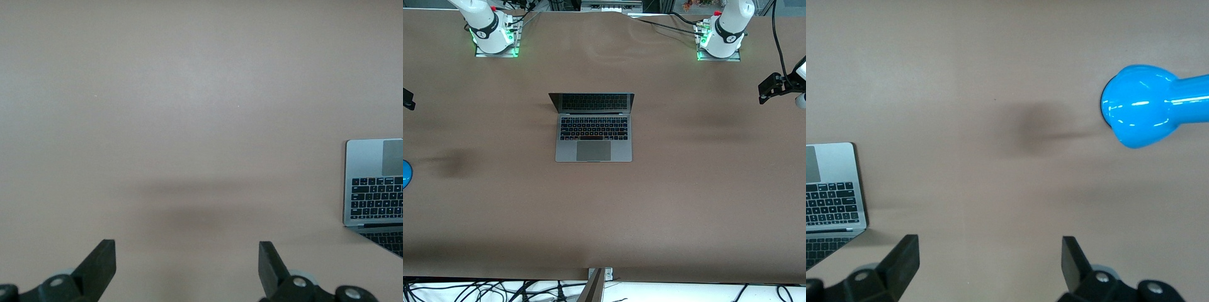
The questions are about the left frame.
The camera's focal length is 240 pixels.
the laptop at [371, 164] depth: 56.7 cm.
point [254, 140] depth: 56.8 cm.
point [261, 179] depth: 57.8 cm.
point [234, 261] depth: 60.2 cm.
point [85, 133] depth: 56.9 cm.
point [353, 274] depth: 60.2 cm.
